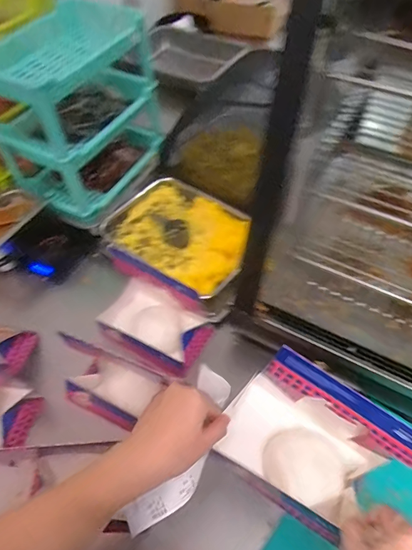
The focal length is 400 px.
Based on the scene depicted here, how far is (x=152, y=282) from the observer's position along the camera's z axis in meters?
0.688

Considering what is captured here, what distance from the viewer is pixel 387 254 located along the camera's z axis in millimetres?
666

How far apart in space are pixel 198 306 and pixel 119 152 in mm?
459

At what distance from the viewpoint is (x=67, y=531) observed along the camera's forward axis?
1.200 feet

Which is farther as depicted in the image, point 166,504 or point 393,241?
point 393,241

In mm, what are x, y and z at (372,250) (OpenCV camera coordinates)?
(277, -40, 670)

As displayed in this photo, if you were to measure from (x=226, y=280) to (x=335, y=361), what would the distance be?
0.238m

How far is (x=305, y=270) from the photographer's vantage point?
2.104 ft

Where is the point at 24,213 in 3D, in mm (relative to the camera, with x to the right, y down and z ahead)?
(-364, -122, 806)

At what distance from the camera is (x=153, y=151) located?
3.230 ft

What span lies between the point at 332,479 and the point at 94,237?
24.42 inches

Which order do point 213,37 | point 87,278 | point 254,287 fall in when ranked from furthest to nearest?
point 213,37 > point 87,278 > point 254,287

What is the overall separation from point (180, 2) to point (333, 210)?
126.3 centimetres

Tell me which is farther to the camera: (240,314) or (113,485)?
(240,314)

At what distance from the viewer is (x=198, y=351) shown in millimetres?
702

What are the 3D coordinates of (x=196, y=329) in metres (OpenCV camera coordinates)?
(-0.017, 0.097, 0.709)

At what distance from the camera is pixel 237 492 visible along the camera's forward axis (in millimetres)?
656

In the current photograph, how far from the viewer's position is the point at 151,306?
710 mm

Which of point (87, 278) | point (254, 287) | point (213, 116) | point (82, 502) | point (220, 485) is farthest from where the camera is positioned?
point (213, 116)

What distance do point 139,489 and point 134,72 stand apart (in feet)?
2.949

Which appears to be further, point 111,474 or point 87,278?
point 87,278

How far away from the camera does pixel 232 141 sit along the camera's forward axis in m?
1.028

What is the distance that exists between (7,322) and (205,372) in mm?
548
